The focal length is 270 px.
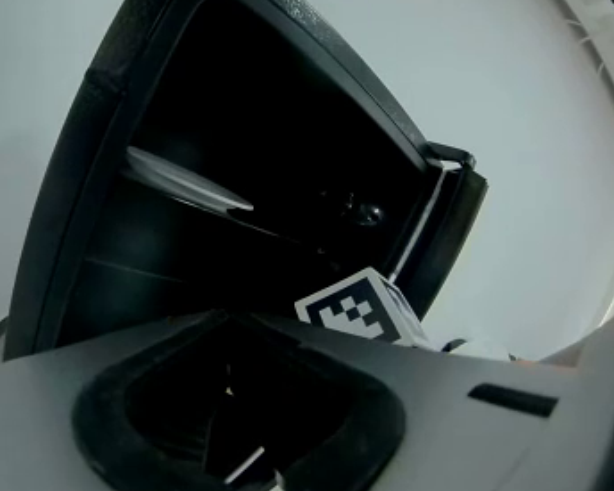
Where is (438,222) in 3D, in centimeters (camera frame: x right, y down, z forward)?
(15.8, -2.2, 32.9)

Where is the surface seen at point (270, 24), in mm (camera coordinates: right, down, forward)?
(-14, -132, 128)

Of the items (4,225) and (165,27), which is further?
(4,225)

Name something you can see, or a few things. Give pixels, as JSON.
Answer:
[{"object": "fridge", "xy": [227, 163]}]

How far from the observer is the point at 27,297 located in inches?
4.12

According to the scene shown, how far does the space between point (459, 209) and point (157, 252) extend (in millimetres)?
475

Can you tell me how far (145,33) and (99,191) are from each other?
8.6 centimetres

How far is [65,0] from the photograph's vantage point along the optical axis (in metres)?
0.216

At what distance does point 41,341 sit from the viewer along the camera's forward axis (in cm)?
12.1

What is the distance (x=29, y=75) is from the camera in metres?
0.244

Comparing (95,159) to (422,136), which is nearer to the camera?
(95,159)

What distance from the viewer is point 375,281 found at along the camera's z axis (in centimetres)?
20.8

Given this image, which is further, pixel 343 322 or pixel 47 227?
pixel 343 322

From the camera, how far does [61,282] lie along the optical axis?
4.54 inches

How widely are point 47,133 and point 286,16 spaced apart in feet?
1.641

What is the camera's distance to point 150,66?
9.6 centimetres

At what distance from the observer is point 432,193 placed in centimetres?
33.8

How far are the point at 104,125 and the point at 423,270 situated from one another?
0.350 m
